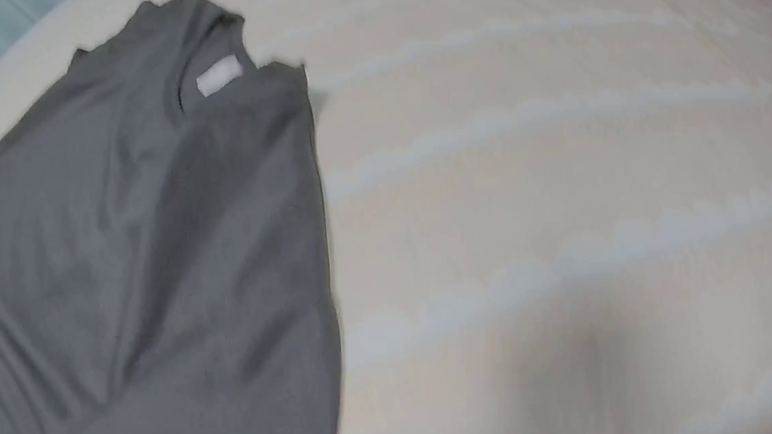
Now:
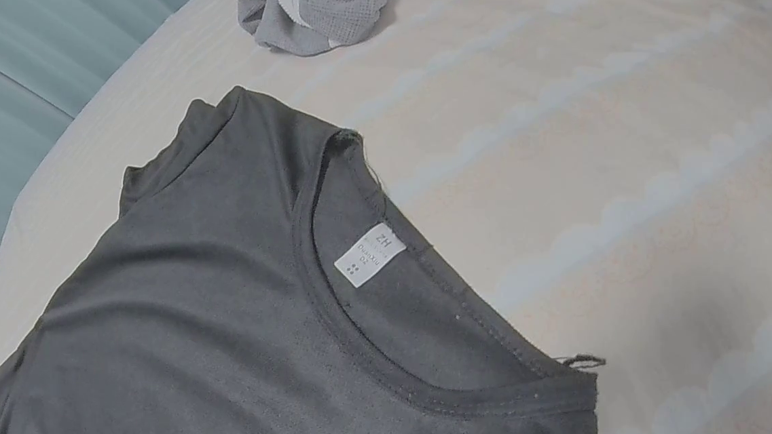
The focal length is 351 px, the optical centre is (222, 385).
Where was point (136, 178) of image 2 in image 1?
[80, 56]
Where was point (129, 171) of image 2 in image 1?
[77, 53]
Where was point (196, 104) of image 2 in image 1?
[145, 4]
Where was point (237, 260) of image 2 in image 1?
[138, 96]
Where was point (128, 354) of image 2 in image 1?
[43, 175]
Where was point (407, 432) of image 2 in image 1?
[220, 167]
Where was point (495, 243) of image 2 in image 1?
[310, 64]
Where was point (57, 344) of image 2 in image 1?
out of view
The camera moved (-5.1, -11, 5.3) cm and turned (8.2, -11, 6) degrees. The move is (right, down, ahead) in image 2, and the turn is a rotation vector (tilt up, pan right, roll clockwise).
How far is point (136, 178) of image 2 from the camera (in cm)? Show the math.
In image 1: (80, 56)
Lens distortion: too large to triangulate
Estimated depth ≈ 34.2 cm
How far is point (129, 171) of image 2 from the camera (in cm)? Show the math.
In image 1: (77, 53)
Lens distortion: too large to triangulate
Estimated depth ≈ 34.4 cm
